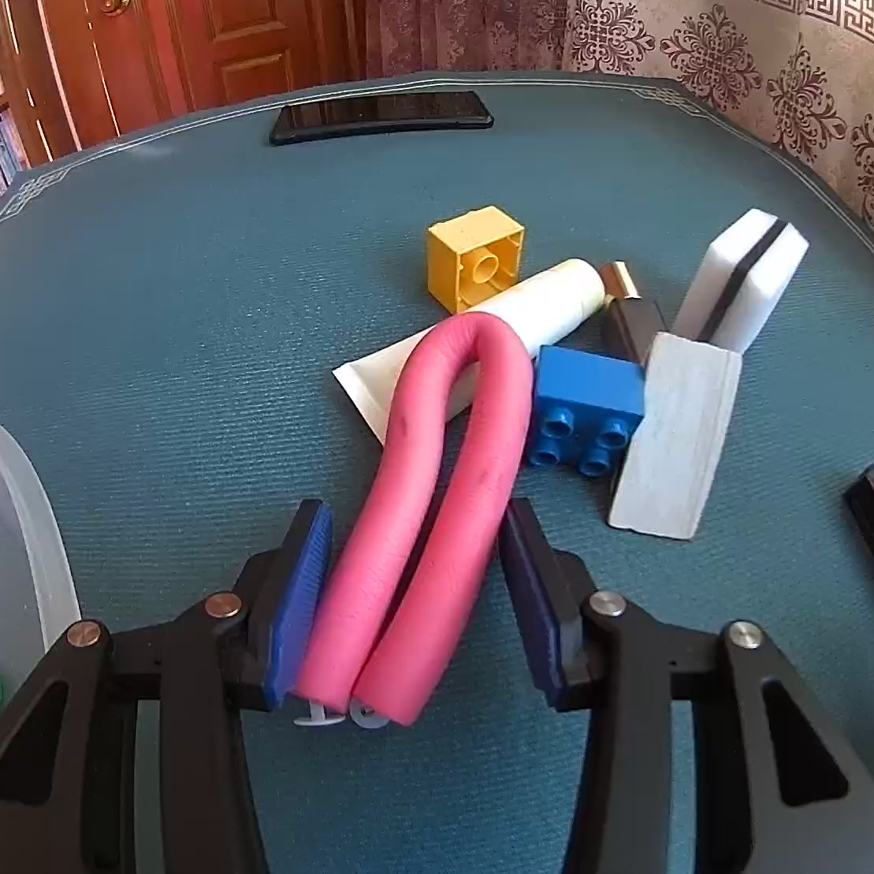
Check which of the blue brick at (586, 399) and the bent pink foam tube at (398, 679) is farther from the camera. blue brick
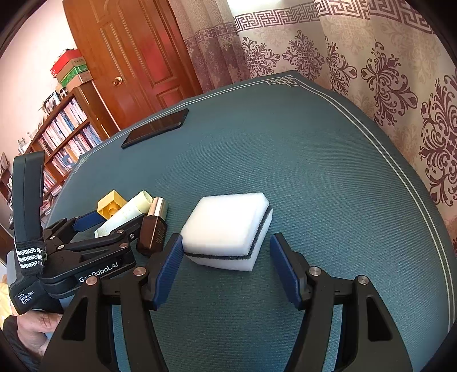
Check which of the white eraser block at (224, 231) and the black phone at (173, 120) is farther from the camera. black phone
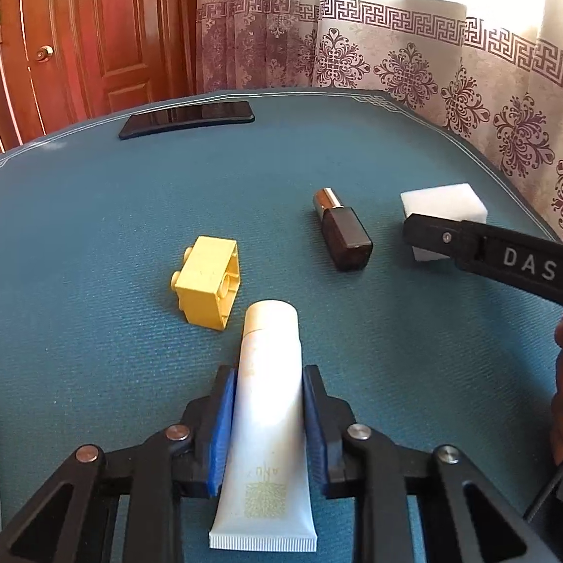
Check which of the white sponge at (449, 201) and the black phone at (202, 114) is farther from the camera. black phone
